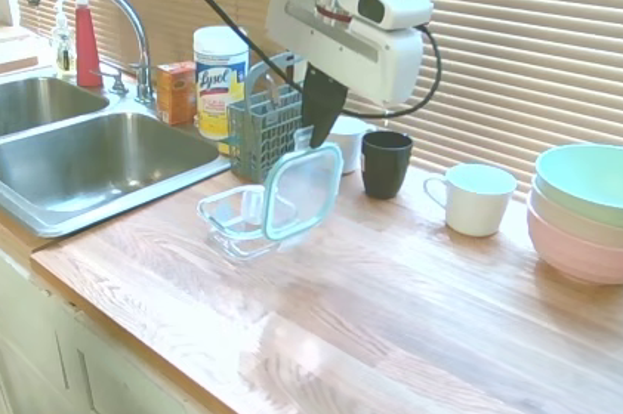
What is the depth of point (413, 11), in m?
0.528
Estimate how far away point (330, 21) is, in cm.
59.8
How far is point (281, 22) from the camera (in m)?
0.653
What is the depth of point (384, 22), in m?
0.526
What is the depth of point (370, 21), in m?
0.544
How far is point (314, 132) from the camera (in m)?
0.677
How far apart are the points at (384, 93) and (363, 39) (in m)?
0.059
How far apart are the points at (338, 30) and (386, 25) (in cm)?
8.0
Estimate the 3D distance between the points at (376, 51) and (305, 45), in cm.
9.9
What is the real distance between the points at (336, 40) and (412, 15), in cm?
9.2
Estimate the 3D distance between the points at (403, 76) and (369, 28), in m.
0.055
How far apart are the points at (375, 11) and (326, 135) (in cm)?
18.6
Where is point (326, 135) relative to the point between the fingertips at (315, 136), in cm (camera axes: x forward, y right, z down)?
-0.6, 1.2, -0.1
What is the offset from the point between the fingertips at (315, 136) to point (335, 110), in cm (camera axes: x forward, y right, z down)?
-3.7, 1.9, -2.5
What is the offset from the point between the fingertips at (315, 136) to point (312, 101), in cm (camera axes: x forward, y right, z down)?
-3.2, -0.6, -3.6
